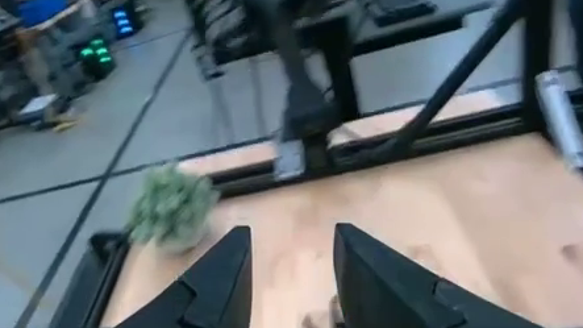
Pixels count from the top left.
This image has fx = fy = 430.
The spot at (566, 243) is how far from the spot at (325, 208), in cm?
Best guess: 32.3 cm.
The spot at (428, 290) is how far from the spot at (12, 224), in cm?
Best guess: 312.1 cm.
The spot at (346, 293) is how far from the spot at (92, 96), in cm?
Best guess: 480.8 cm.
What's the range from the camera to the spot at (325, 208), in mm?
Estimated at 711 mm.
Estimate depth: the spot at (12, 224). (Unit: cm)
I'd estimate 257.8 cm.
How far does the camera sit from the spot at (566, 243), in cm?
Estimated at 55.2 cm.
